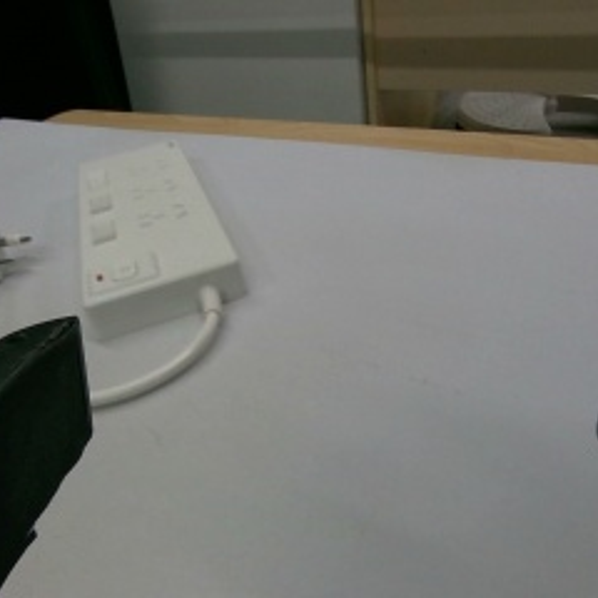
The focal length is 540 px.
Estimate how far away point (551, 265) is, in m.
0.291
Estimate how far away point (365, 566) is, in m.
0.176
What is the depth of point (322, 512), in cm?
19.4
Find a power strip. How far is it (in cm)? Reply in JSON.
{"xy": [155, 245], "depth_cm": 31.7}
